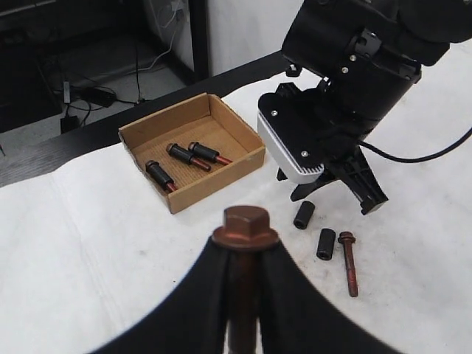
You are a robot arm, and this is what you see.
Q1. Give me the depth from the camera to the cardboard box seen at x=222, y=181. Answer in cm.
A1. The depth is 48.3 centimeters.

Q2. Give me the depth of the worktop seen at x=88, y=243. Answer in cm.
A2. The depth is 44.1 centimeters.

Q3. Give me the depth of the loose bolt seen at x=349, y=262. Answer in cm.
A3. The depth is 41.1 centimeters.

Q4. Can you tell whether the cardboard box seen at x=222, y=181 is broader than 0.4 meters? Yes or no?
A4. no

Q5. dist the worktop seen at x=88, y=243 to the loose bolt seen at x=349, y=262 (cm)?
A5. roughly 30.8 centimeters

